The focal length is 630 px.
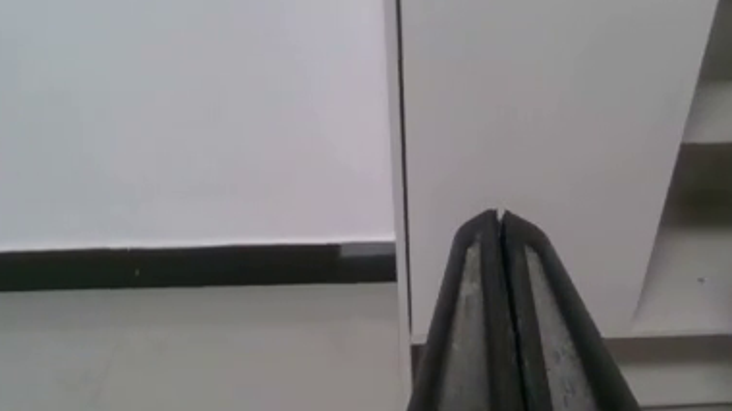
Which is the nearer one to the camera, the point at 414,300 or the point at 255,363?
the point at 414,300

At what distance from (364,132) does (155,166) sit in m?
0.260

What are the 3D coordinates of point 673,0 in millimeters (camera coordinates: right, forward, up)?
(217, 431, 146)

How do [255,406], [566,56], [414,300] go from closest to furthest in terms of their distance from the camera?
1. [566,56]
2. [414,300]
3. [255,406]

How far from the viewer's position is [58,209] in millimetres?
848

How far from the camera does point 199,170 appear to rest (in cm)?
81.1

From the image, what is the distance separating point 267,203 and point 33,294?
0.348 meters

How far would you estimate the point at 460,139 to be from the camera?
0.494 meters

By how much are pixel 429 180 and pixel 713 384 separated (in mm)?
469

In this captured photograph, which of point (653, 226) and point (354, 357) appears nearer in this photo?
point (653, 226)

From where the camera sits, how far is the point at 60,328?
2.779ft

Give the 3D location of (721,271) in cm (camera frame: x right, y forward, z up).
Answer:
(40.5, 66.5, -7.3)

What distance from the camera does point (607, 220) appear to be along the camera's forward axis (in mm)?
532

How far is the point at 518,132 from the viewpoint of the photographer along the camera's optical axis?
1.606 ft

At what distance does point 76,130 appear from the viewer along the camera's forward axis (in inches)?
31.15

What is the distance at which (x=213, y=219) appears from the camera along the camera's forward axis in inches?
33.31

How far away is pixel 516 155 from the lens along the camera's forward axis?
50.0 centimetres

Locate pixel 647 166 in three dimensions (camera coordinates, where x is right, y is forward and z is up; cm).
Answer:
(23.5, 50.1, 3.3)

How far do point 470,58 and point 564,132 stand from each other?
0.099 m

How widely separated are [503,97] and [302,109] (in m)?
0.339

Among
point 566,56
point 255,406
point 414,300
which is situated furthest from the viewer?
point 255,406

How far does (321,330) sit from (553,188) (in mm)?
401
